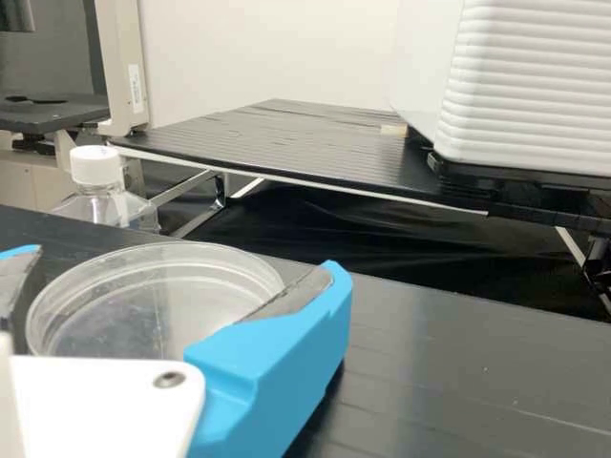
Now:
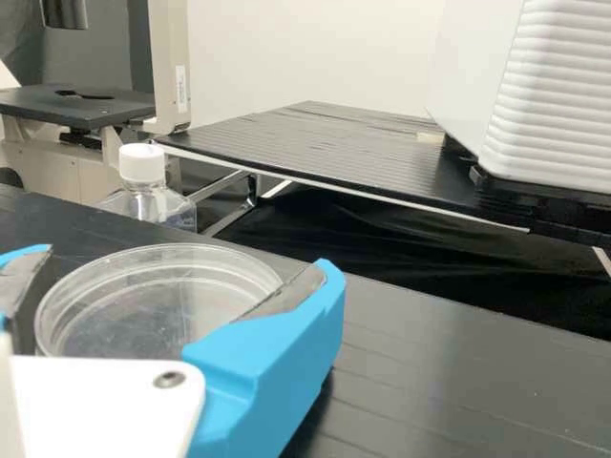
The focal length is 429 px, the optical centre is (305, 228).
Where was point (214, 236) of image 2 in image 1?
[184, 237]
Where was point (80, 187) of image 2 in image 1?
[36, 195]
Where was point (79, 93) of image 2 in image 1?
[30, 99]
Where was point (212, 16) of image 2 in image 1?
[172, 17]
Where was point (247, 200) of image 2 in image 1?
[216, 201]
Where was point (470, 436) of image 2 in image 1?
[419, 414]
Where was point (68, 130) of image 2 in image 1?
[21, 137]
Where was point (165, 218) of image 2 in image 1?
[127, 221]
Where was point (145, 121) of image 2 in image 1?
[100, 123]
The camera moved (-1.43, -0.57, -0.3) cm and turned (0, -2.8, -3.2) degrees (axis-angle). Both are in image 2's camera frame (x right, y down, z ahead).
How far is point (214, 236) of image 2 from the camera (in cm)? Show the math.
In image 1: (184, 237)
Lens distortion: small
With the camera's turn undone = (184, 237) rotated by (0, 2.8, 3.2) degrees = (206, 231)
Shift in x = 206 - 214 = -8 px, too small to triangulate
Depth by eye ~ 68.7 cm
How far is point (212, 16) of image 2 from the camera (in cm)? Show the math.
In image 1: (172, 17)
Lens distortion: small
With the camera's turn undone = (172, 17) rotated by (0, 2.8, 3.2) degrees = (206, 13)
Shift in x = 206 - 212 = -6 px, too small to triangulate
Depth by eye ~ 112.2 cm
